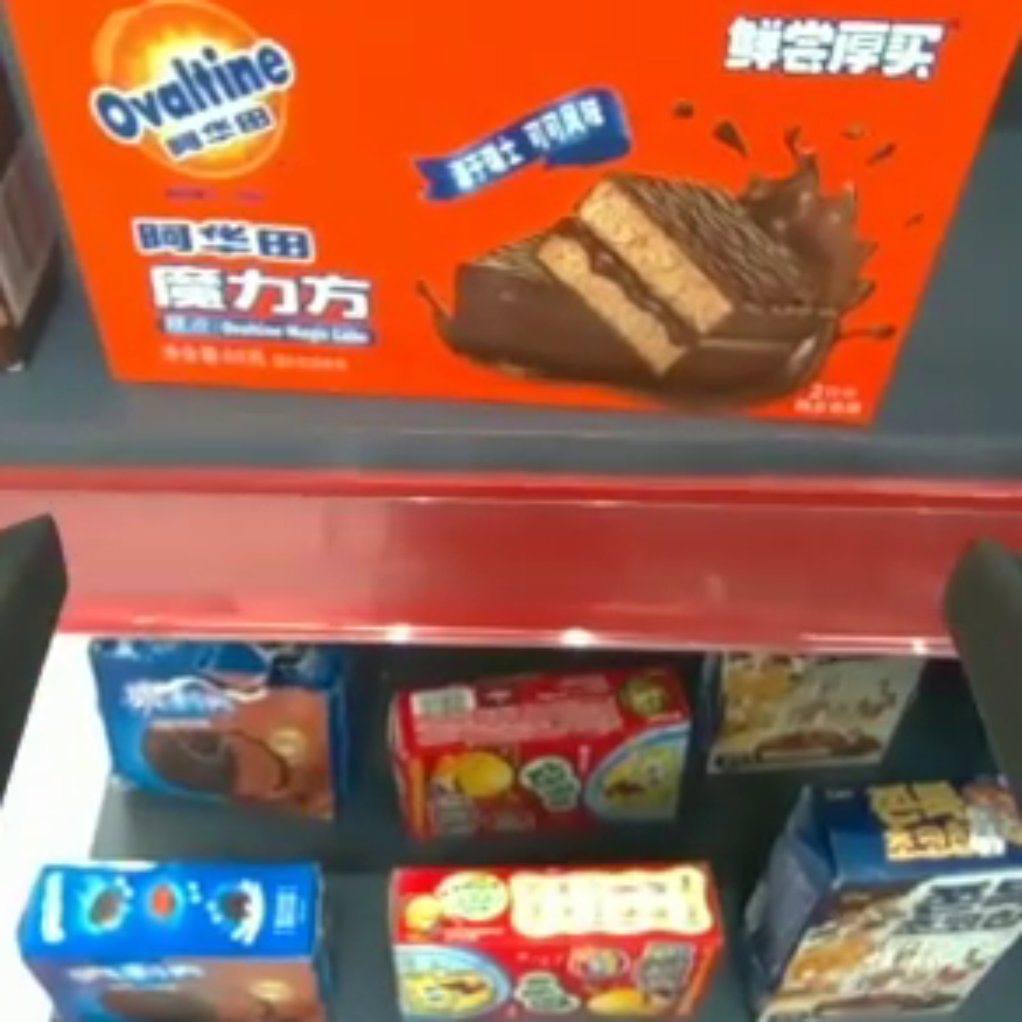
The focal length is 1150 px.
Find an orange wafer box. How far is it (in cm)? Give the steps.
Location: (516, 201)
Endpoints: (64, 206), (953, 206)
Apparent size = 953 - 64 = 889 px
True size ≈ 15.7 cm
Distance = focal length * true size / apparent size = 1150 * 15.7 / 889 = 20.3 cm
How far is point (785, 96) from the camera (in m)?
0.178
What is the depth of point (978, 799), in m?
0.440
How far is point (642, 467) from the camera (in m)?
0.226
